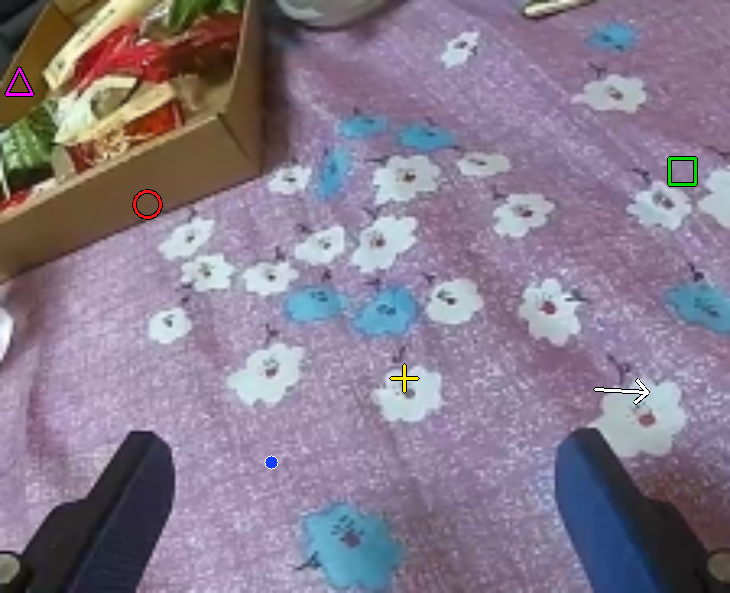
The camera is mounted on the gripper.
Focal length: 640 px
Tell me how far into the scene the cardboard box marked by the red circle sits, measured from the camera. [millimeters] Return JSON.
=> {"result_mm": 276}
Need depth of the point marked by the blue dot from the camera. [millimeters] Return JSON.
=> {"result_mm": 187}
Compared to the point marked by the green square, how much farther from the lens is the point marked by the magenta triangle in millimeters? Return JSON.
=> {"result_mm": 217}
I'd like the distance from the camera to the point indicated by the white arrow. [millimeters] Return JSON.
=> {"result_mm": 157}
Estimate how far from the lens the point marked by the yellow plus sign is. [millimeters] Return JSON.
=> {"result_mm": 187}
